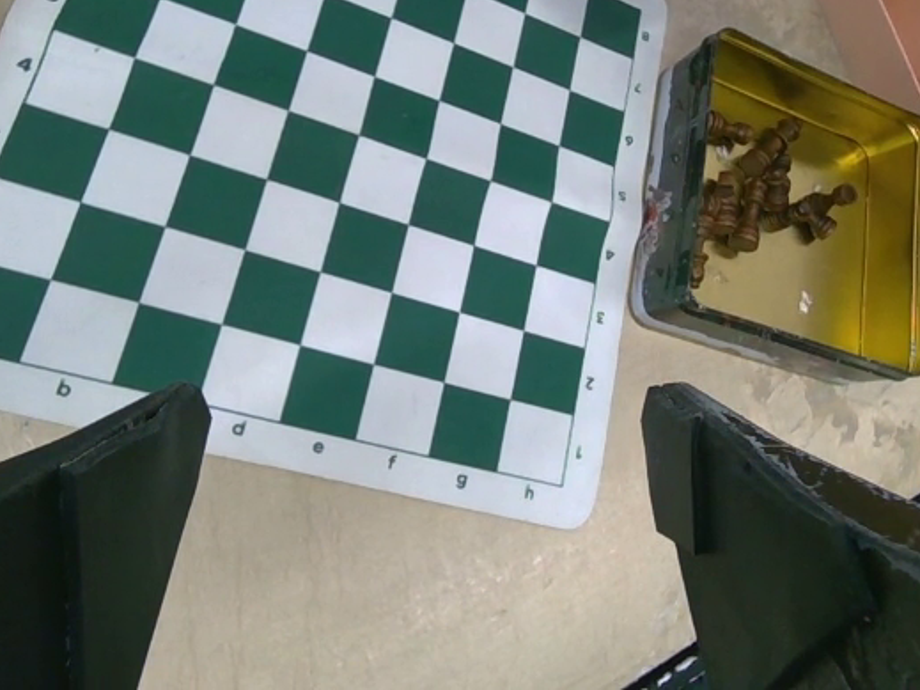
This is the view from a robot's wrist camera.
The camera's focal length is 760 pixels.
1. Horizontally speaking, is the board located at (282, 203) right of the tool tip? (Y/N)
N.
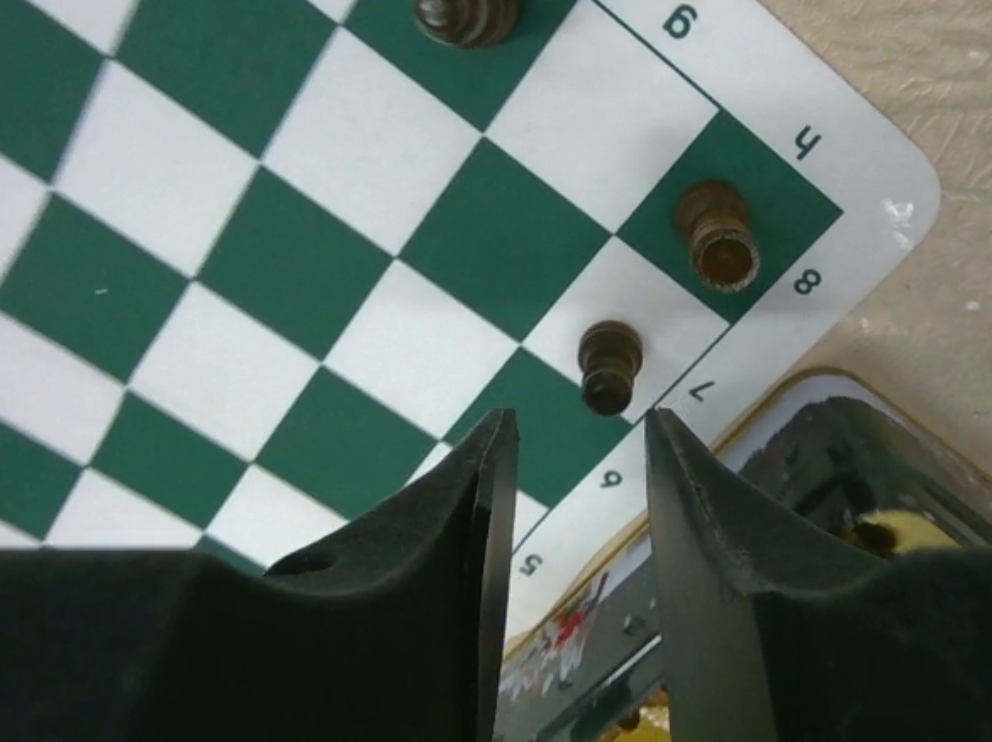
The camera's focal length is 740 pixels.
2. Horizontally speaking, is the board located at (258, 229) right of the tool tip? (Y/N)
N.
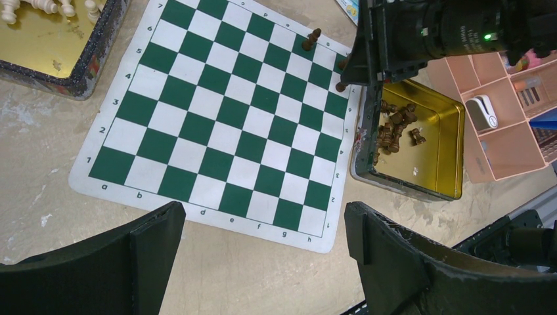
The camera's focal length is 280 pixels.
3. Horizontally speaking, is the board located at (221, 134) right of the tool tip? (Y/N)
N.
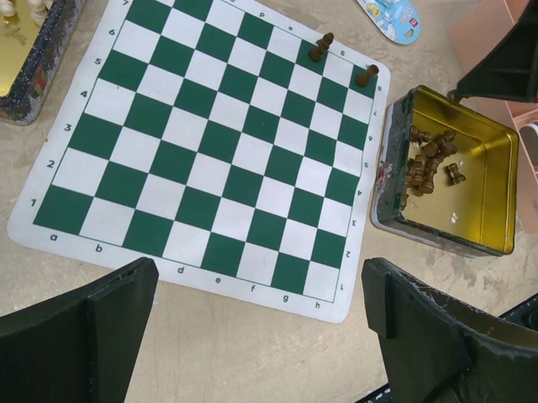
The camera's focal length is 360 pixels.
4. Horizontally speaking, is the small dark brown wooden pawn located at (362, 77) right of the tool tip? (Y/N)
Y.
